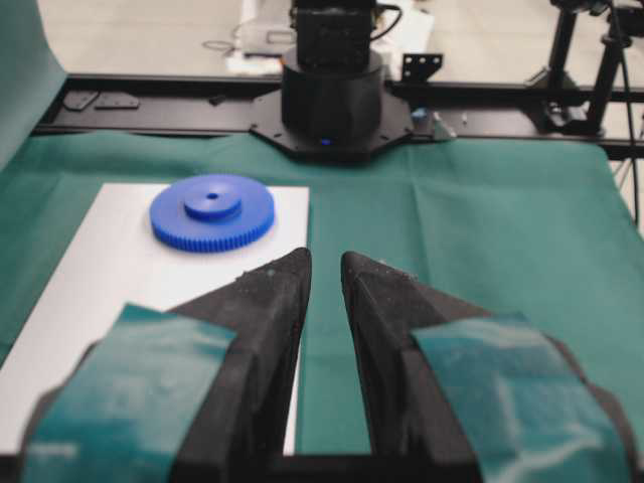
How far off is the spot at (x=203, y=276) from the small gear at (x=212, y=211)? Give it in centimetres. Digits only.
=> 7
From where this photo was taken, how far away is the small gear at (x=212, y=211)? Give it in centimetres. Digits only.
=> 61
How far does the spot at (x=550, y=223) lie from the point of view of this shot? Give it in centimetres. Digits only.
=> 66
